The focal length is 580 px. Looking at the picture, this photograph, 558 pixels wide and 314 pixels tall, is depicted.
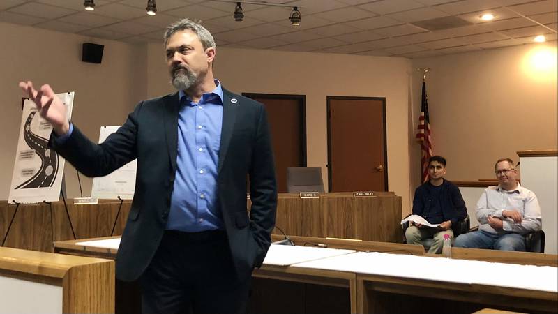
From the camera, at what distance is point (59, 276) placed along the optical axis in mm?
887

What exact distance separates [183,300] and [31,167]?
233 centimetres

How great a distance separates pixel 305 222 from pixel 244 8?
2.30 m

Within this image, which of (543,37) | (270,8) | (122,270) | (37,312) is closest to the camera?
(37,312)

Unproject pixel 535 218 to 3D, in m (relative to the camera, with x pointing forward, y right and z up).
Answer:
(4.45, 1.96, -0.47)

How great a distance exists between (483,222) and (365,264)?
9.84ft

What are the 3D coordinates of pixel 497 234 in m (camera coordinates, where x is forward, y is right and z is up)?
(4.67, 1.75, -0.62)

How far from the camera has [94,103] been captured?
7.02 meters

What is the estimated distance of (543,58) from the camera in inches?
303

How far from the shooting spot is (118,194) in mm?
3912

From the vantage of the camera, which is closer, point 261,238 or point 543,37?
point 261,238

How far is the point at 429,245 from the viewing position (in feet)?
16.6

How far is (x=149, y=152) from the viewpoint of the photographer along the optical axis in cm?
159

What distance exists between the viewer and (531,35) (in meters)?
7.30

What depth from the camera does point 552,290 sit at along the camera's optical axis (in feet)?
5.14

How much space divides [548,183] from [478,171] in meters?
3.40

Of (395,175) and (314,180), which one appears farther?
(395,175)

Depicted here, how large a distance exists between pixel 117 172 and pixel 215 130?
251cm

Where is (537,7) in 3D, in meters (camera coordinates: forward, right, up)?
(6.02, 2.67, 1.55)

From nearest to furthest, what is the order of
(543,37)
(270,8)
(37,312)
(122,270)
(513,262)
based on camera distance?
(37,312) → (122,270) → (513,262) → (270,8) → (543,37)

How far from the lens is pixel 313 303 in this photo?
2641 mm

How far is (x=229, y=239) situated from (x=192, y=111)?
0.39 m

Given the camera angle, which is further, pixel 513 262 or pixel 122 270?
pixel 513 262
